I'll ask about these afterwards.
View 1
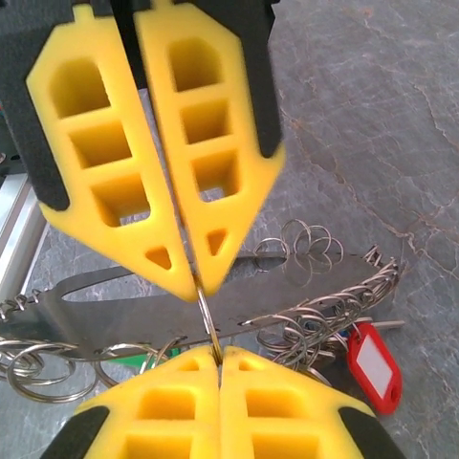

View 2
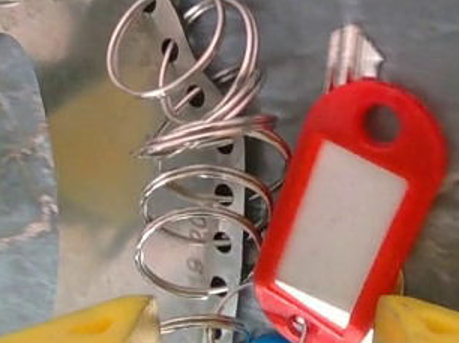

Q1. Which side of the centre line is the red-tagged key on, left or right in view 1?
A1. Right.

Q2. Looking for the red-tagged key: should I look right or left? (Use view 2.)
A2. Right.

